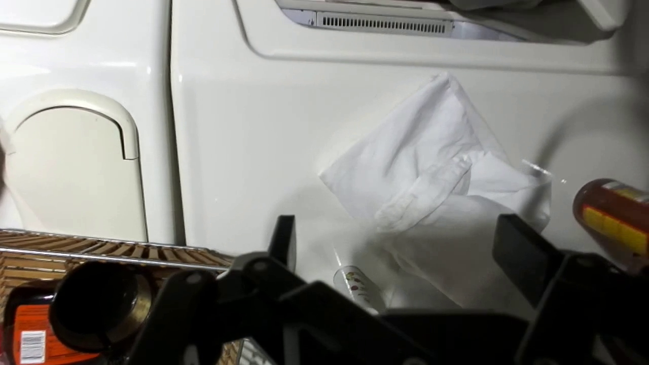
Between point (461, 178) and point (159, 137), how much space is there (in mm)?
344

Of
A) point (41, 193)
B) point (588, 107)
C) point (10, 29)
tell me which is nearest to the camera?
point (10, 29)

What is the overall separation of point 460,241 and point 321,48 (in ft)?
0.917

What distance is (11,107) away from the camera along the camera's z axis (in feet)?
1.219

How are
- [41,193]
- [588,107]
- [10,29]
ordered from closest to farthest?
[10,29]
[41,193]
[588,107]

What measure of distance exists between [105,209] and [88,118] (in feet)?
0.330

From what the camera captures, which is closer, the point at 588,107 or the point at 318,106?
the point at 318,106

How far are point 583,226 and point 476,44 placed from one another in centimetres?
30.3

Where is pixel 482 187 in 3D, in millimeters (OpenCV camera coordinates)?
(190, 4, 455)

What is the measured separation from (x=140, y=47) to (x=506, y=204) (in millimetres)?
445

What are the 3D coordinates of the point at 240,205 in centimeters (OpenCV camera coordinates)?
(-10.3, 2.5, 44.6)

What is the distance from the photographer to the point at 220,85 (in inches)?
15.76

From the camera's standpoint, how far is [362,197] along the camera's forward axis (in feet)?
1.470

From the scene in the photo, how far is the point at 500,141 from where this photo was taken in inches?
18.47

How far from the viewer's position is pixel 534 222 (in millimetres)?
486

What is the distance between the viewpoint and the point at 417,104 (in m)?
0.414

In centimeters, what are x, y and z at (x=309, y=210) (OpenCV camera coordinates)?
(-2.1, 3.2, 46.3)

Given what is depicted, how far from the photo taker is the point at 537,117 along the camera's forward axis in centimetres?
46.8

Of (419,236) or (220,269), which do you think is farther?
(419,236)

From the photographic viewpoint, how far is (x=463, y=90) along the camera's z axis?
0.439 meters

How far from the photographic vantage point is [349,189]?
44.4 cm

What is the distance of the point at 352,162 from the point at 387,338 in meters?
0.360
